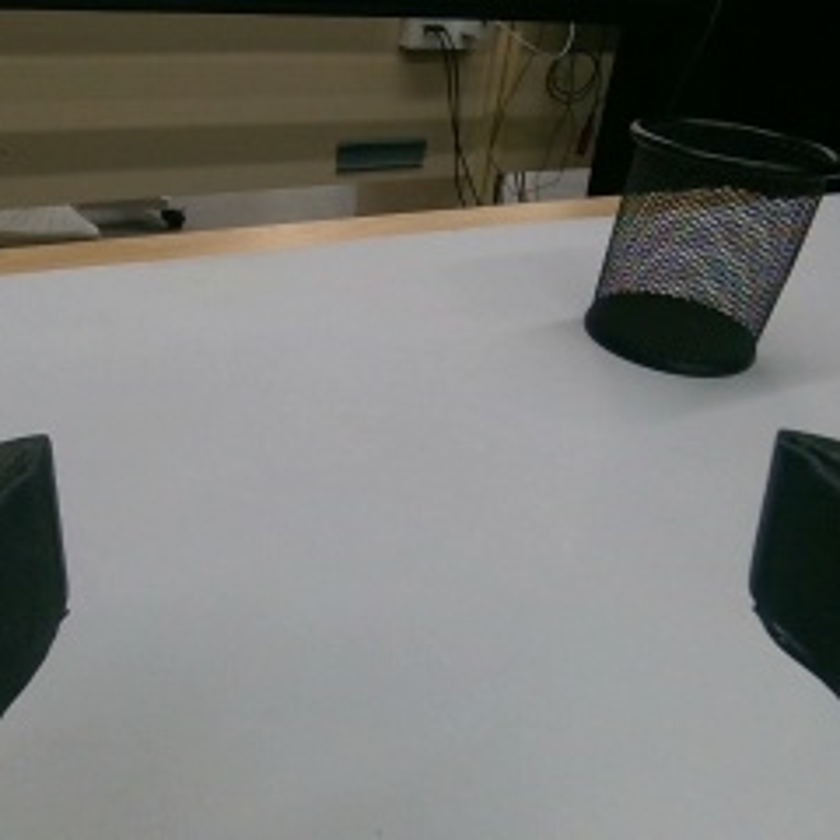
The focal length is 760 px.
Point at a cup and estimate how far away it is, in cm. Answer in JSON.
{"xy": [726, 187], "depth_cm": 31.0}
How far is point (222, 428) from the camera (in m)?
0.292
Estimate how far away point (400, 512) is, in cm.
25.7
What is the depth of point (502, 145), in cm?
169.3
